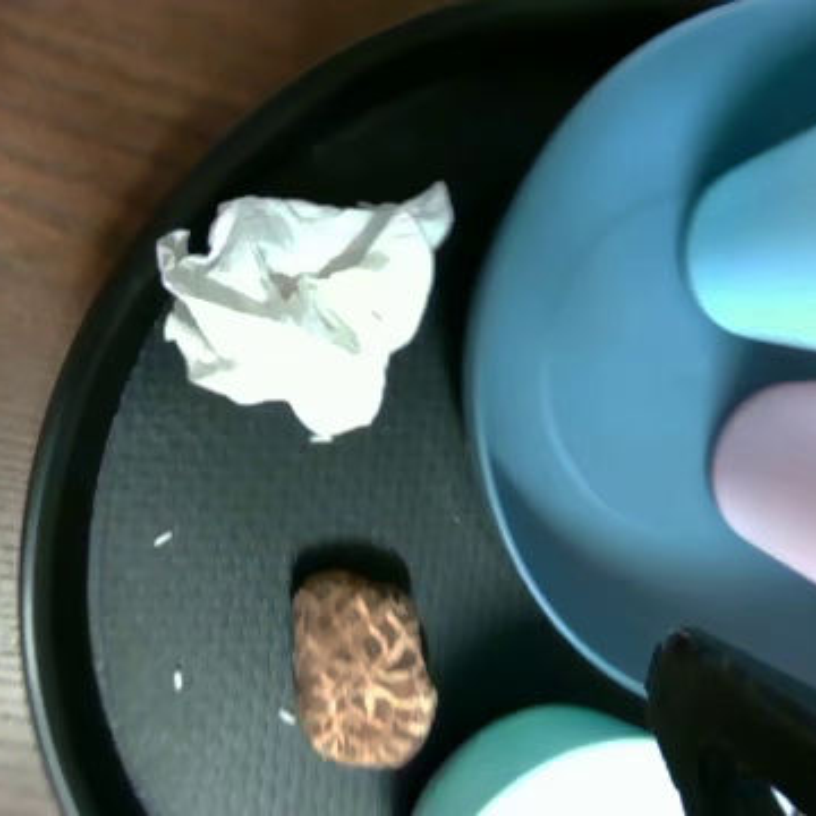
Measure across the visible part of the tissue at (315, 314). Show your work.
Actual size ≈ 7.0 cm
Opposite edges: (166, 325), (422, 307)
Apparent size = √((422 − 166)² + (325 − 307)²) = 257 px
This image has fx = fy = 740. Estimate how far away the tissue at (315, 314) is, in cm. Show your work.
Depth = focal length × actual size / apparent size = 740 × 7.0 / 257 = 20.2 cm
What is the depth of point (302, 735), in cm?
23.6
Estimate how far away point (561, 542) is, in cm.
23.6
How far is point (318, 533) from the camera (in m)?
0.231
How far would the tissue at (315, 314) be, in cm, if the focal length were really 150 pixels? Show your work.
Depth = focal length × actual size / apparent size = 150 × 7.0 / 257 = 4.1 cm
